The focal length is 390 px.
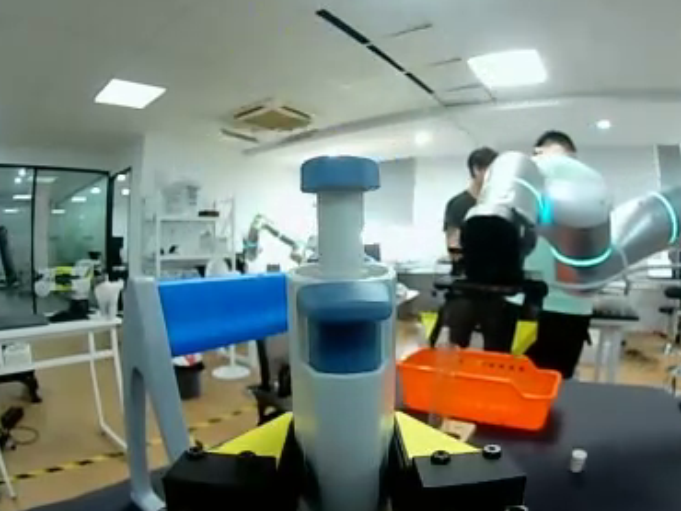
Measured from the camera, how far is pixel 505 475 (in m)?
0.070

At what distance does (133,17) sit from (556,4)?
2.786 meters

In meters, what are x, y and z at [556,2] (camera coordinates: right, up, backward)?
(1.386, 1.653, -1.845)

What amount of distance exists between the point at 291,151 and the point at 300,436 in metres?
5.740

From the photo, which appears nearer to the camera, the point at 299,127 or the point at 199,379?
the point at 199,379

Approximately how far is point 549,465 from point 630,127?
4752 millimetres

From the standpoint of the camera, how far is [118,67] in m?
2.642

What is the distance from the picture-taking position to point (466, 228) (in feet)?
1.377

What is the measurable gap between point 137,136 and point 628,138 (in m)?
6.469

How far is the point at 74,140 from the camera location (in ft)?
14.003

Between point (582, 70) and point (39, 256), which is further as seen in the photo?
point (39, 256)

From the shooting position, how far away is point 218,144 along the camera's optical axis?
17.037ft

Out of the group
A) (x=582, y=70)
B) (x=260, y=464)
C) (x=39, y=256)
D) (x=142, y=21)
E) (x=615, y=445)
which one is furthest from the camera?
(x=39, y=256)

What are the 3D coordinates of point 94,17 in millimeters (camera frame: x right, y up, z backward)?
(-1640, 1623, -1872)

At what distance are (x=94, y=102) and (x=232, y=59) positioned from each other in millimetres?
1681

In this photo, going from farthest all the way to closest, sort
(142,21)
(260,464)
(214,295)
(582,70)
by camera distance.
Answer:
(582,70)
(142,21)
(214,295)
(260,464)

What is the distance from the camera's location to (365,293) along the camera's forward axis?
0.277 ft

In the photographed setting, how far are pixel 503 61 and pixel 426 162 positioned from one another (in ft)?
10.542

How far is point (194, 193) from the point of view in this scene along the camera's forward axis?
15.562ft

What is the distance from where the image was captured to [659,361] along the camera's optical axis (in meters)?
2.795

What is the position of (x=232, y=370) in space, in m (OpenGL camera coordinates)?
(-0.922, -0.980, -3.155)

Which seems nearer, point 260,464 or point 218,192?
point 260,464

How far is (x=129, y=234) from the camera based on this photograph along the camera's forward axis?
14.980 ft
